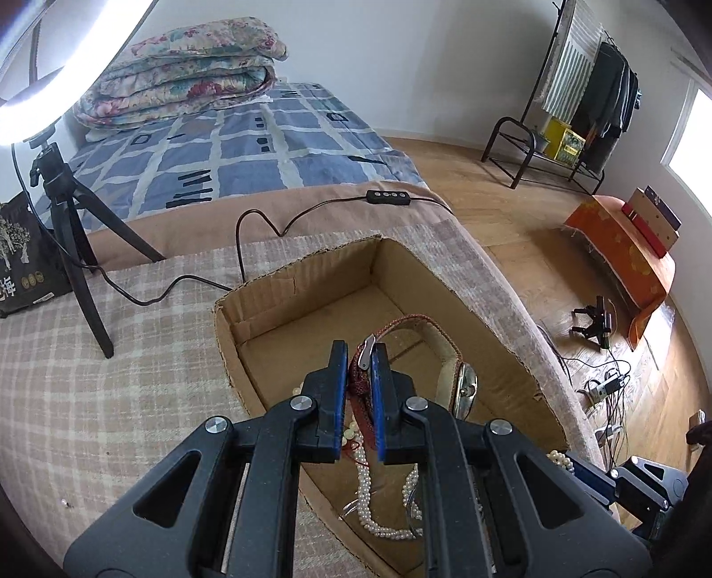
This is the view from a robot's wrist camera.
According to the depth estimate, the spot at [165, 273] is 0.249 m from the camera.
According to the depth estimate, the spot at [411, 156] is 1.346 m from the camera.
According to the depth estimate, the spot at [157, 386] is 0.176 m from the camera.
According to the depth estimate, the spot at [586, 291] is 0.911 m from the camera.
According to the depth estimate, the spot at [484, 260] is 0.342 m from the camera.
